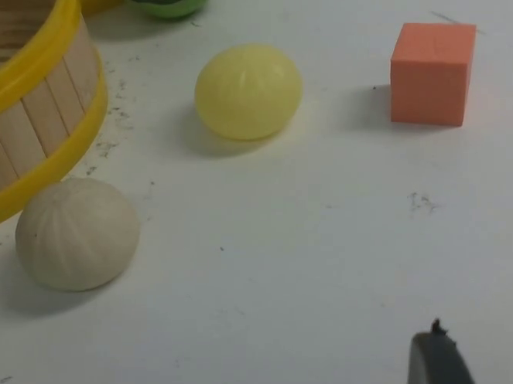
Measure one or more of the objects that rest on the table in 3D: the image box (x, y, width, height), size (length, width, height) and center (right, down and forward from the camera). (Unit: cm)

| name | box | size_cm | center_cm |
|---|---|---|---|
| beige round ball | [15, 178, 124, 113] | [4.8, 3.6, 3.8] | [-7.5, 2.3, 30.0] |

